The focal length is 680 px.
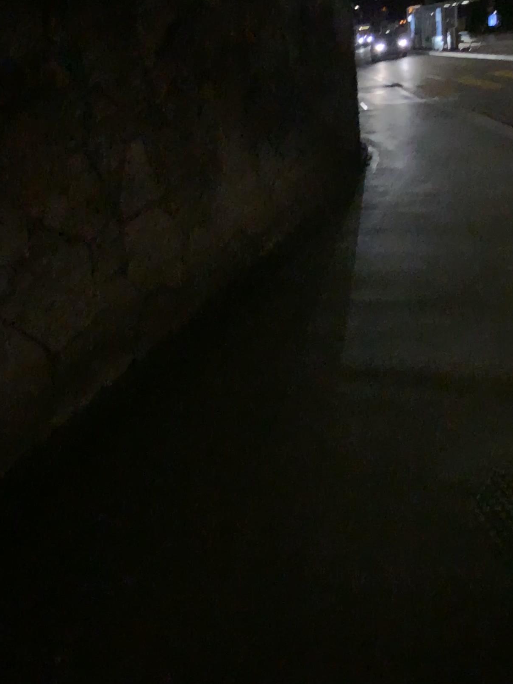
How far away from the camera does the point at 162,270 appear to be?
3.71m

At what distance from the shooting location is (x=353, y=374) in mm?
3169

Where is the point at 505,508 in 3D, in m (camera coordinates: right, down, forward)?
(0.80, 0.53, 2.20)

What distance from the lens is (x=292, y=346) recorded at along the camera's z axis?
3528 mm

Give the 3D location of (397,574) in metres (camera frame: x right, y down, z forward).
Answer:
(0.41, 0.67, 1.99)

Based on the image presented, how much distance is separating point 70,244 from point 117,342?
59cm

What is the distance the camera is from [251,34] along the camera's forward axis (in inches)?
181

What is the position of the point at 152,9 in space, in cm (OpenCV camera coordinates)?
(-54, -174, 348)

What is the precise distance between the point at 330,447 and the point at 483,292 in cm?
181

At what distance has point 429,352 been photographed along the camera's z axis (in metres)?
3.30

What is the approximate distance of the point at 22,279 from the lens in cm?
271

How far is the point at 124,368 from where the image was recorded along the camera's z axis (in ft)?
11.3

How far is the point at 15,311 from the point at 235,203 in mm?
2229

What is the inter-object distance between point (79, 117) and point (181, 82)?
106 cm

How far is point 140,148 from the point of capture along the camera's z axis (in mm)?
3440

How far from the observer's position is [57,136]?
286cm

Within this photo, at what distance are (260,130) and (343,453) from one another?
9.99 ft
